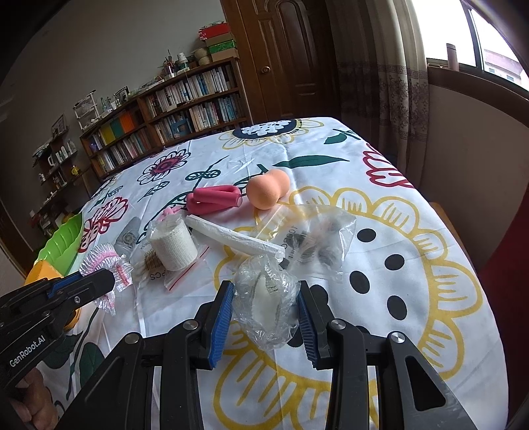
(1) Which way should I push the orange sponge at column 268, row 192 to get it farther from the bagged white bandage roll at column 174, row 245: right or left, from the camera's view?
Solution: Right.
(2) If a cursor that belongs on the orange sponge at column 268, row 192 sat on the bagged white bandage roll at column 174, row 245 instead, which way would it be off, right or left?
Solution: Left.
